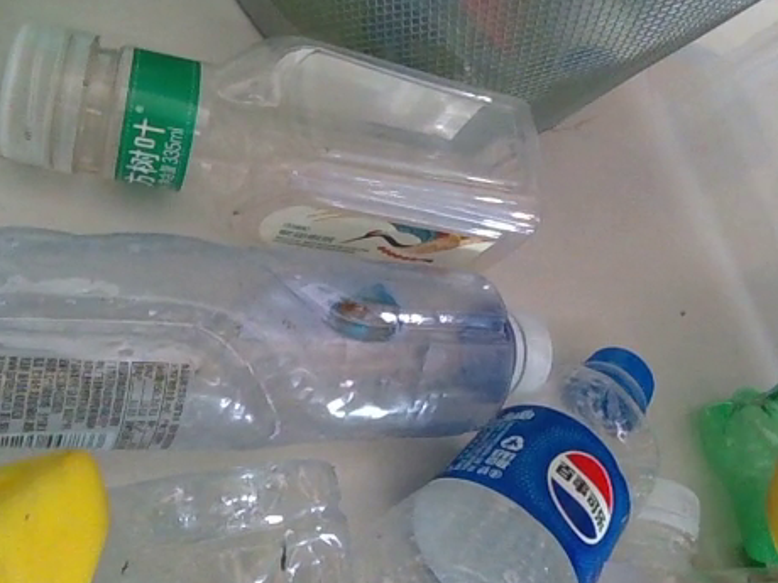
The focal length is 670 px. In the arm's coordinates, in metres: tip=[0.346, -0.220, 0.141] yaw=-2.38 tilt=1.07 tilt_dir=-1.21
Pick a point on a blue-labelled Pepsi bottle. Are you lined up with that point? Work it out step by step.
Blue-labelled Pepsi bottle: at (558, 507)
Spot straight below the gripper: (253, 521)
Gap right in the image ≈ 0.086 m
Gap up in the image ≈ 0.008 m
Image right, in the arm's axes = (cos(yaw), sin(yaw)) = (cos(-2.38), sin(-2.38)) = (-0.724, -0.690)
Image up, in the arm's axes = (-sin(yaw), cos(yaw)) = (0.690, -0.724)
Move = gap right * image right + gap up * image up = 0.086 * (-0.724, -0.690) + 0.008 * (0.690, -0.724) = (-0.057, -0.065) m
Goal = tip + move = (0.346, -0.220) + (-0.057, -0.065) = (0.289, -0.285) m
Distance to move = sqrt((-0.057)^2 + (-0.065)^2) = 0.086 m
Lined up (within 0.02 m)? 0.086 >= 0.02, so no
